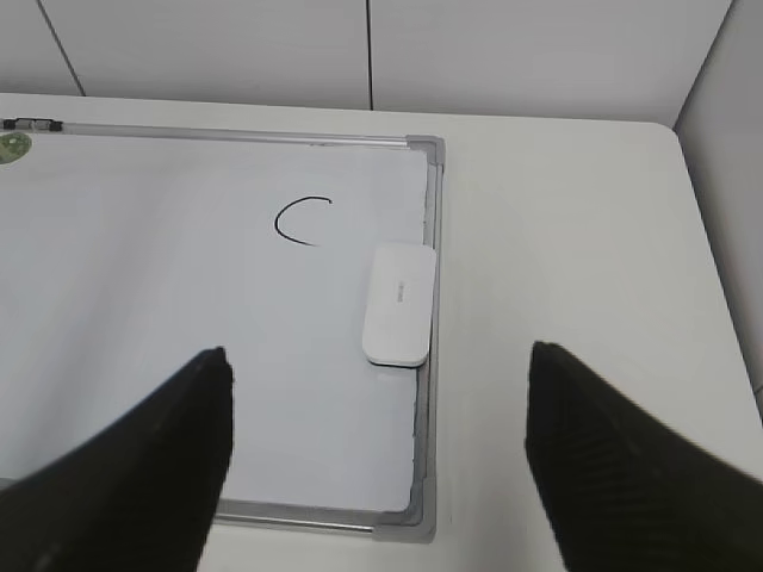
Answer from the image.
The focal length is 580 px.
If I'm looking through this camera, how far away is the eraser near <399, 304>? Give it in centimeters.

55.1cm.

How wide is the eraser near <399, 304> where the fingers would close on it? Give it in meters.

0.063m.

